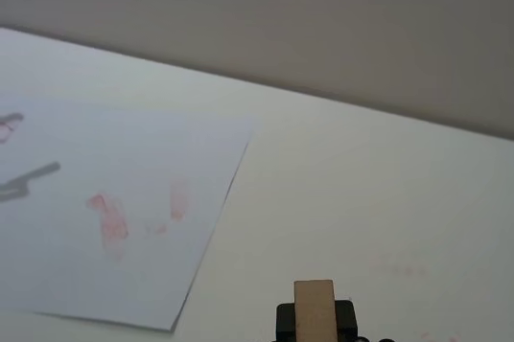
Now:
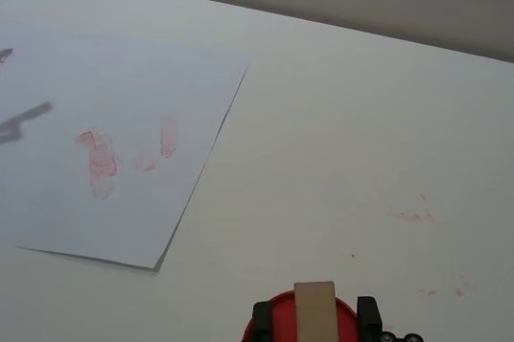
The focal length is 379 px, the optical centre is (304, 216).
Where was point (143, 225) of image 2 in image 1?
[156, 287]
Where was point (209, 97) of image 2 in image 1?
[214, 164]
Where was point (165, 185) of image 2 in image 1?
[176, 247]
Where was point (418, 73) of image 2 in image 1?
[402, 145]
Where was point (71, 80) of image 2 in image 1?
[80, 146]
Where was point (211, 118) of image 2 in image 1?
[217, 183]
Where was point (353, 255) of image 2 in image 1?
hidden
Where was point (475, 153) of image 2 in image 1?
[457, 217]
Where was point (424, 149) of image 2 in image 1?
[413, 213]
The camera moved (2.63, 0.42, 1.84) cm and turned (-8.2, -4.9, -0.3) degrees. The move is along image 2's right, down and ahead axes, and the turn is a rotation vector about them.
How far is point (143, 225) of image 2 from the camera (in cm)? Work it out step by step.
In image 1: (156, 287)
Lens distortion: small
With the camera's turn undone = (156, 287) rotated by (8.2, 4.9, 0.3) degrees = (194, 230)
Disparity in x = 194 - 143 = 51 px
Pixels from centre = 194 - 304 = -110 px
Depth = (focal length * move right - pixels from centre * move ahead) / disparity = (379 * 2.63 - (-110) * 1.84) / 51 = (996.77 - (-202.4)) / 51 = 1199.17 / 51 = 23.5 cm
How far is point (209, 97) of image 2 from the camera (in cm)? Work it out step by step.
In image 1: (214, 164)
Lens distortion: small
With the camera's turn undone = (214, 164) rotated by (8.2, 4.9, 0.3) degrees = (246, 108)
Disparity in x = 246 - 209 = 37 px
Pixels from centre = 246 - 304 = -58 px
Depth = (focal length * move right - pixels from centre * move ahead) / disparity = (379 * 2.63 - (-58) * 1.84) / 37 = (996.77 - (-106.72)) / 37 = 1103.49 / 37 = 29.8 cm
